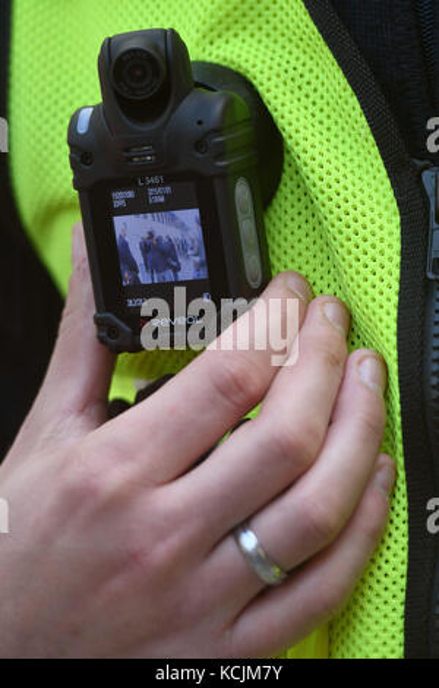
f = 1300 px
Set the gripper width for the camera lcd screen: how wide is it, in mm?
25 mm.
Tell me the width of the body-worn camera in the real world.
(A) 280 mm
(B) 59 mm
(C) 610 mm
(D) 129 mm
B
Jaw opening for the camera lens?
(A) 29 mm
(B) 15 mm
(C) 56 mm
B
Please, the length of the silver ring?
(A) 19 mm
(B) 55 mm
(C) 33 mm
A
Can you estimate how far the body-worn camera at (171, 185) is from the camera lcd screen at (158, 239)?
(A) 17 mm
(B) 27 mm
A
